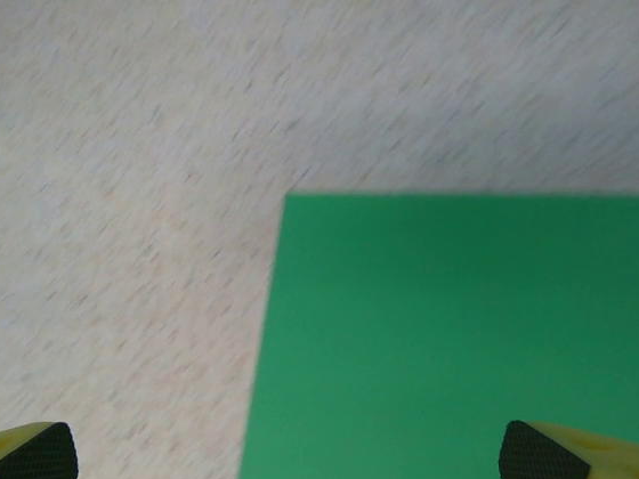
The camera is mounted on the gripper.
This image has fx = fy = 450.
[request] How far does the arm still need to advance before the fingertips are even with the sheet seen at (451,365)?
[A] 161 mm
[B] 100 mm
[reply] [B] 100 mm
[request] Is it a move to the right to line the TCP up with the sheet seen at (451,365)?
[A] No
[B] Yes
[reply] [B] Yes
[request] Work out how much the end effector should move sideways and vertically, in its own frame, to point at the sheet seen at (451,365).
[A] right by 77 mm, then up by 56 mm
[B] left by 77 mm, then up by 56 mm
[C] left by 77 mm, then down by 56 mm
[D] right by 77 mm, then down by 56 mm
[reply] [D] right by 77 mm, then down by 56 mm
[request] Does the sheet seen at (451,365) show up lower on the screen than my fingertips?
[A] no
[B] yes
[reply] [A] no
